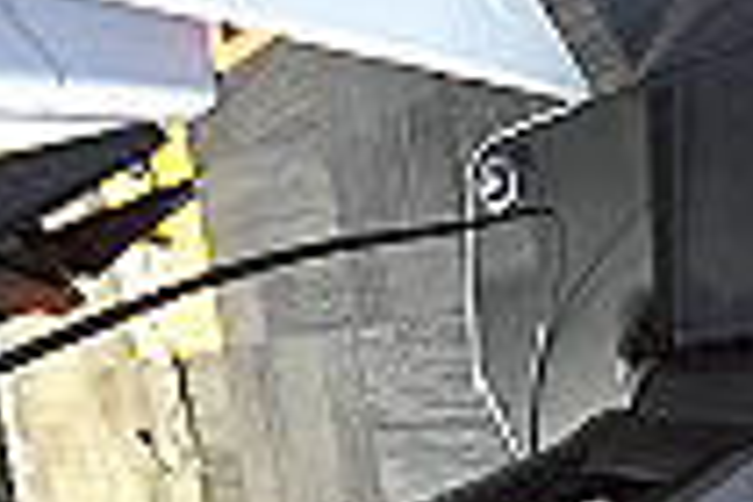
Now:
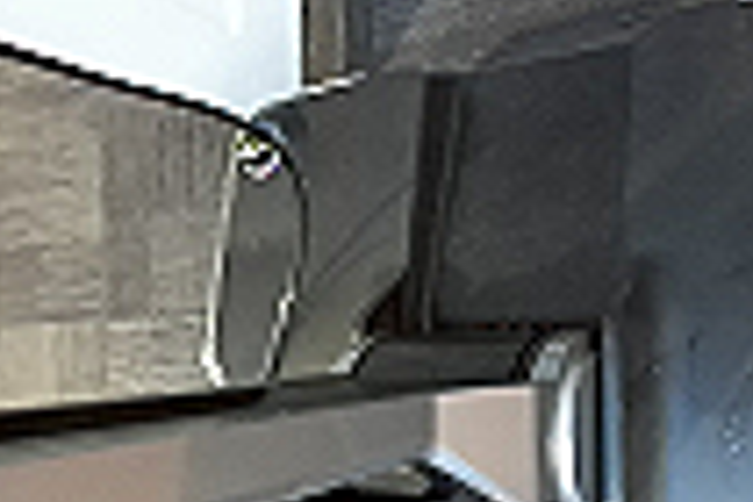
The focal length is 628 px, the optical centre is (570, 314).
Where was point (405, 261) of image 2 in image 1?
[651, 281]
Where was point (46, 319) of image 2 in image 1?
[309, 328]
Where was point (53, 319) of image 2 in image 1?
[315, 328]
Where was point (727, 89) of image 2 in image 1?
out of view
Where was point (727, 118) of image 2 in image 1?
out of view
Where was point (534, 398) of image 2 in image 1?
out of view
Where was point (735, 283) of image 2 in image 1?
out of view
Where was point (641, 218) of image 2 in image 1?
out of view
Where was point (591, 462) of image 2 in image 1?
out of view
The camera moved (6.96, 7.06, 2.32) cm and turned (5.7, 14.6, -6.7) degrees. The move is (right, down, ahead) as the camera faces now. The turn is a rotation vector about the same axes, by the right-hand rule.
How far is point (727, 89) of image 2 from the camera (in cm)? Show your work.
Match in image 1: out of view, so can't triangulate
Estimated depth ~ 43.5 cm
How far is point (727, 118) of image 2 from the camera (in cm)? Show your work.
Match in image 1: out of view, so can't triangulate
Estimated depth ~ 43.3 cm
